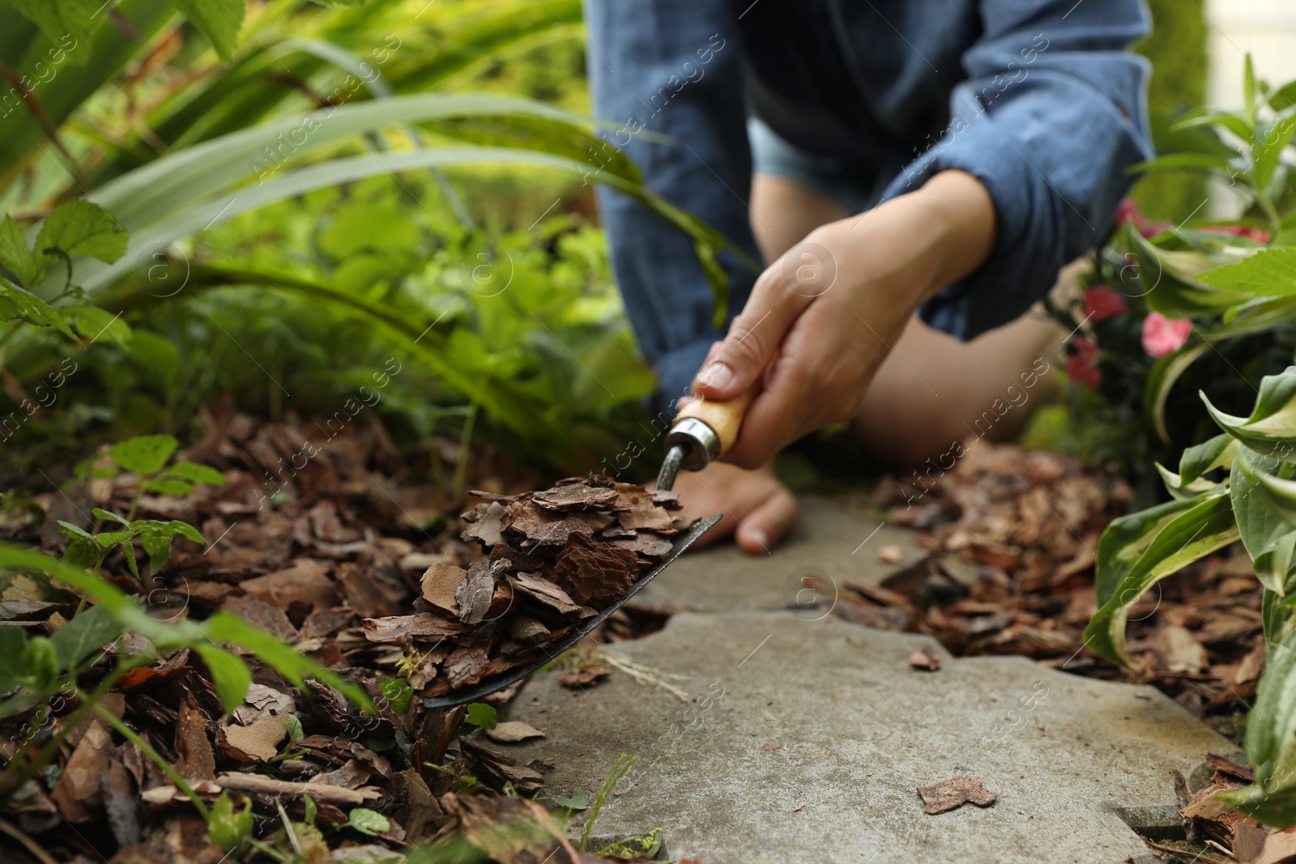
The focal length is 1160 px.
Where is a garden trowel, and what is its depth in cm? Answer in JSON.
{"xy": [684, 453], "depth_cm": 57.0}
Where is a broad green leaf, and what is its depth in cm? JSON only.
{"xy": [1157, 566], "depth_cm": 51.9}
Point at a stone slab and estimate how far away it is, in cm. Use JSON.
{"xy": [781, 569], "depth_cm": 76.0}
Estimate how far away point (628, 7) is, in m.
0.85
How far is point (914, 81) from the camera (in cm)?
87.5
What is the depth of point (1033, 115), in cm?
71.2
